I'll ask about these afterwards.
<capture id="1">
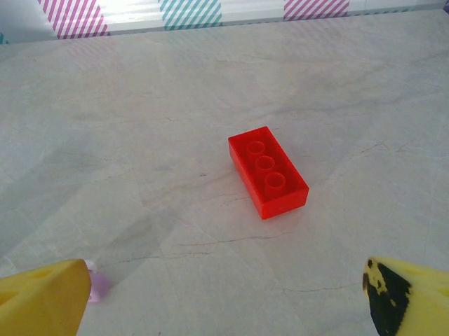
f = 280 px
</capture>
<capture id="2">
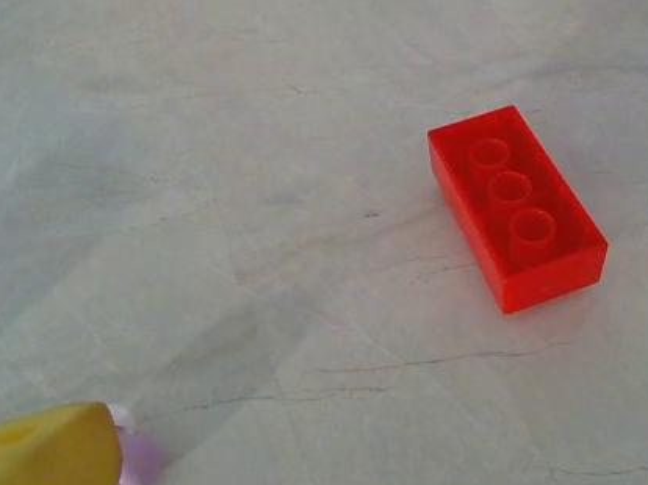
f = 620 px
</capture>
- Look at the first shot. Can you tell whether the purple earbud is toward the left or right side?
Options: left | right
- left
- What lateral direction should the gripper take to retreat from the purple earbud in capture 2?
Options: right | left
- right
